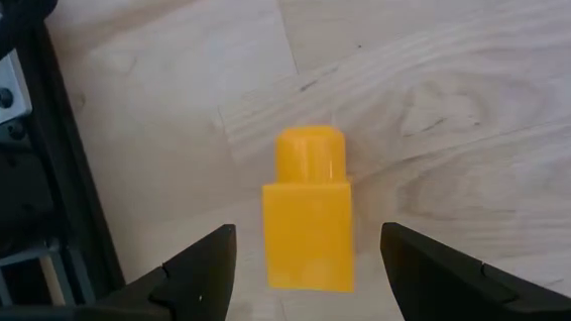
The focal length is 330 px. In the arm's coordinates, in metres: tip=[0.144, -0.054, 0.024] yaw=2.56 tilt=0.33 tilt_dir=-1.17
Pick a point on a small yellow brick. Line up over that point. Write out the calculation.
Small yellow brick: at (308, 223)
Spot straight below the gripper: (312, 224)
Error right in the picture ~ -0.001 m
Error up in the picture ~ 0.000 m
Picture right, in the arm's axes = (cos(yaw), sin(yaw)) = (cos(2.56), sin(2.56)) = (-0.836, 0.549)
Picture up, in the arm's axes = (-sin(yaw), cos(yaw)) = (-0.549, -0.836)
Move = error right * picture right + error up * picture up = -0.001 * (-0.836, 0.549) + 0.000 * (-0.549, -0.836) = (0.001, -0.001) m
New position = tip + move = (0.144, -0.054) + (0.001, -0.001) = (0.145, -0.055) m
Distance to move = sqrt(0.001**2 + (-0.001)**2) = 0.001 m
Lined up before the move (within 0.02 m)? 0.001 < 0.02, so yes
